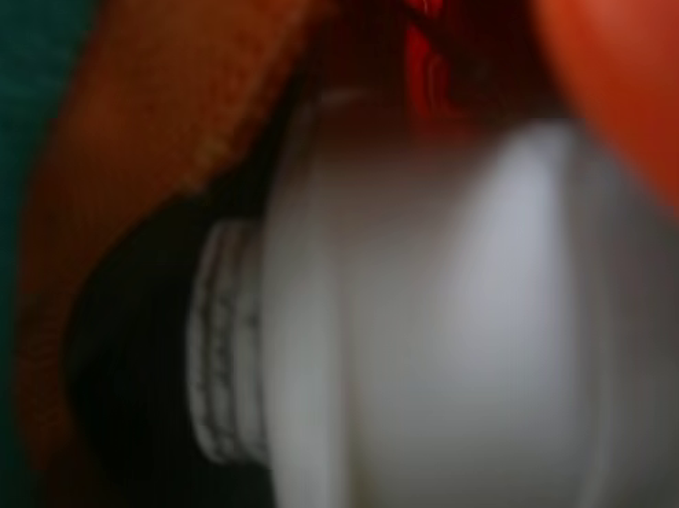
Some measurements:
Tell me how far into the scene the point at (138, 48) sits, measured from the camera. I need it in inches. The point at (138, 48) sits about 3in away.
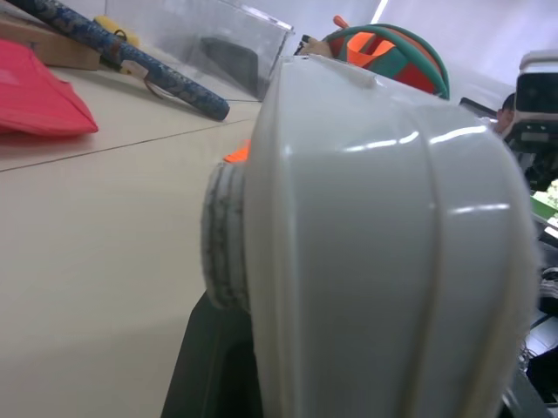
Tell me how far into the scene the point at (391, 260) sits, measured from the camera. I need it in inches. The point at (391, 260) sits about 2in away.
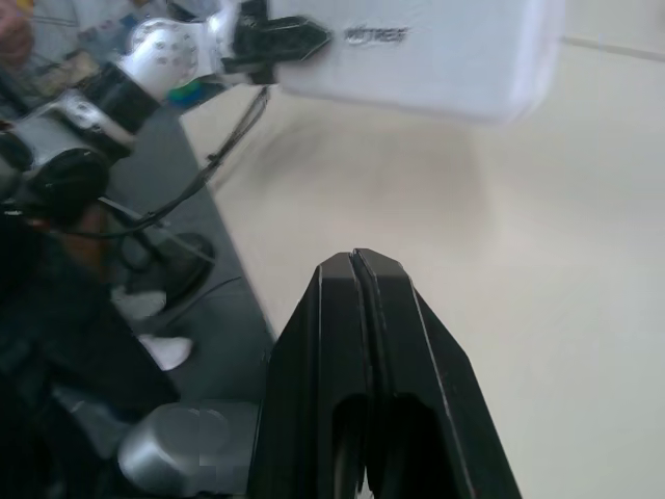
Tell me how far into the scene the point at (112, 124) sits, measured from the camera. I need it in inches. The point at (112, 124) sits about 13in away.
